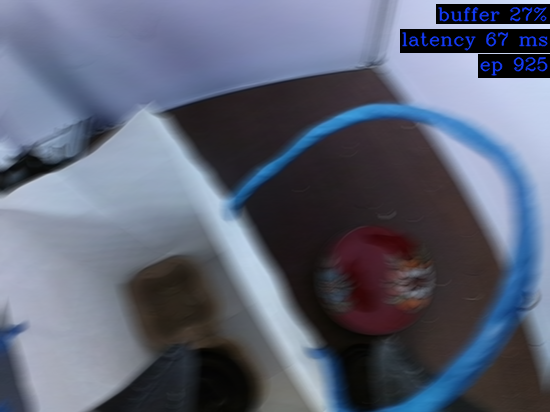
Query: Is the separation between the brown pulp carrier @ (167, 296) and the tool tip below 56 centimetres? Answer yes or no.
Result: yes
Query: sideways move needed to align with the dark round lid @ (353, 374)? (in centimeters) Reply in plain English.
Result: Relative to the jaws, the side-to-side position of the dark round lid @ (353, 374) is 7.7 centimetres right.
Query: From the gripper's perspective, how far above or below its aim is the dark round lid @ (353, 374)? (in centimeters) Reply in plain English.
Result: Aligning the fingers with the dark round lid @ (353, 374), as seen in the wrist camera, takes a vertical move of 19.0 centimetres down.
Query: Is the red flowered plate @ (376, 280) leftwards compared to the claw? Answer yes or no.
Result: no
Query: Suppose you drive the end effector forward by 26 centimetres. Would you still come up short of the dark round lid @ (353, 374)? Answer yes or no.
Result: no
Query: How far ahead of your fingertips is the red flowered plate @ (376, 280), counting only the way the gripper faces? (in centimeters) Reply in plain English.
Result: In the gripper's forward direction, the gap from the tips to the red flowered plate @ (376, 280) measures 24.4 centimetres.
